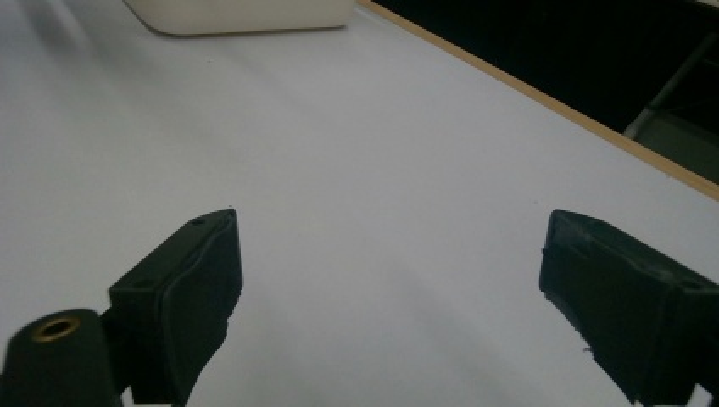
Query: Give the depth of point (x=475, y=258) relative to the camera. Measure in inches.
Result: Roughly 8.5 in.
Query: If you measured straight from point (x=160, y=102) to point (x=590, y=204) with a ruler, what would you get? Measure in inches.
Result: Roughly 13.1 in.
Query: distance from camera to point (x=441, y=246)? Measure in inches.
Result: Roughly 8.6 in.
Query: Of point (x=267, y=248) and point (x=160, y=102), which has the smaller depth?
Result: Point (x=267, y=248).
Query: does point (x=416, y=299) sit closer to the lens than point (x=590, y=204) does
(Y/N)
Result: Y.
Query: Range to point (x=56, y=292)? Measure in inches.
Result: Roughly 6.0 in.
